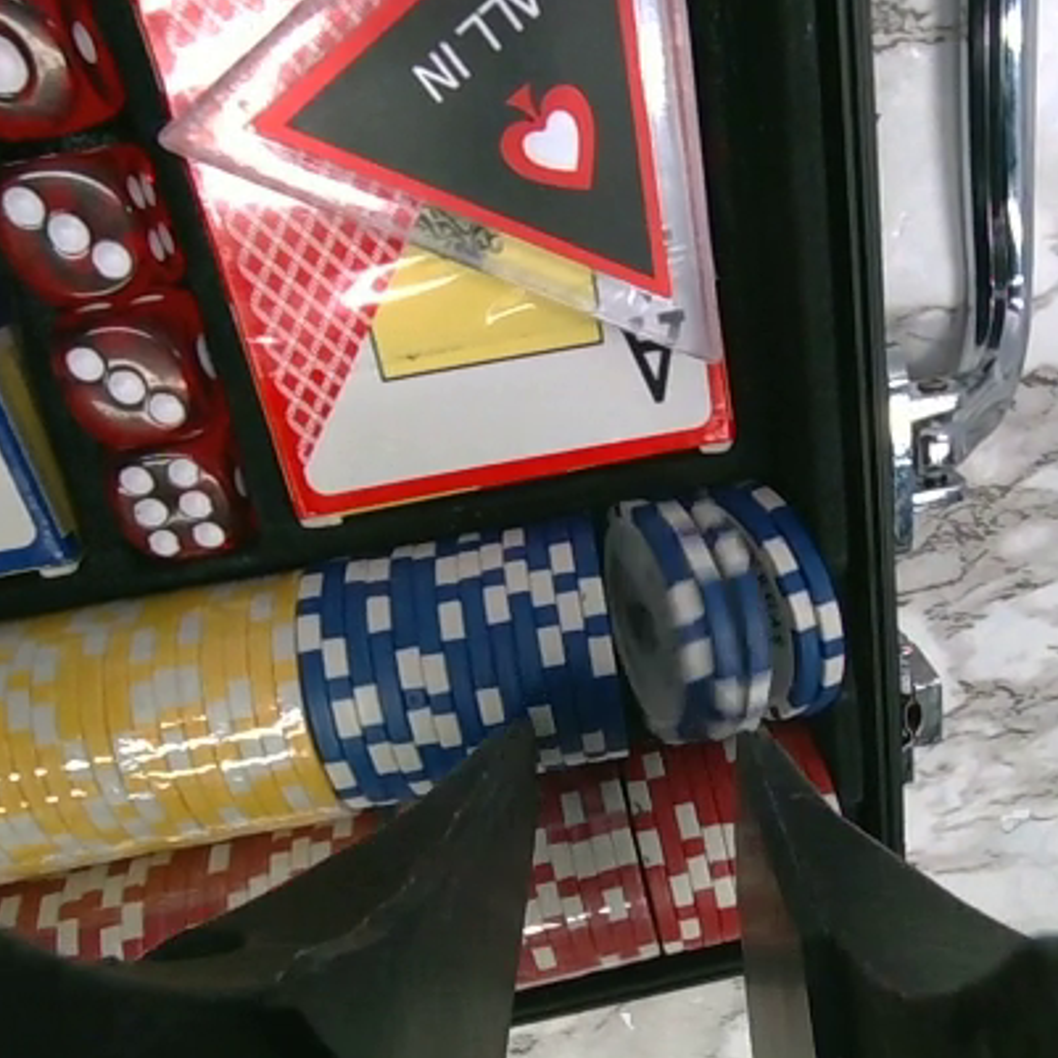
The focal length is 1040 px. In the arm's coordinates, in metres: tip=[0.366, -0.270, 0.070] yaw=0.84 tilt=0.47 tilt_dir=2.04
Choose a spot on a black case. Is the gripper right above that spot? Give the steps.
Black case: at (782, 43)
Spot straight below the gripper: (628, 729)
Gap right in the picture ≈ 0.021 m
Gap up in the picture ≈ 0.091 m
Picture right, in the arm's axes = (cos(yaw), sin(yaw)) = (cos(0.84), sin(0.84)) = (0.667, 0.745)
Picture up, in the arm's axes = (-sin(yaw), cos(yaw)) = (-0.745, 0.667)
Move = gap right · picture right + gap up · picture up = 0.021 · (0.667, 0.745) + 0.091 · (-0.745, 0.667) = (-0.054, 0.076) m
New position = tip + move = (0.366, -0.270) + (-0.054, 0.076) = (0.312, -0.194) m
Distance to move = √((-0.054)² + 0.076²) = 0.093 m
Lined up (within 0.02 m)? 0.093 ≥ 0.02, so no
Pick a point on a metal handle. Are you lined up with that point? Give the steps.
Metal handle: at (940, 415)
Spot straight below the gripper: (628, 729)
Gap right in the picture ≈ 0.050 m
Gap up in the picture ≈ 0.043 m
Picture right, in the arm's axes = (cos(yaw), sin(yaw)) = (cos(0.84), sin(0.84)) = (0.667, 0.745)
Picture up, in the arm's axes = (-sin(yaw), cos(yaw)) = (-0.745, 0.667)
Move = gap right · picture right + gap up · picture up = 0.050 · (0.667, 0.745) + 0.043 · (-0.745, 0.667) = (0.001, 0.066) m
New position = tip + move = (0.366, -0.270) + (0.001, 0.066) = (0.367, -0.204) m
Distance to move = √(0.001² + 0.066²) = 0.066 m
Lined up (within 0.02 m)? 0.066 ≥ 0.02, so no
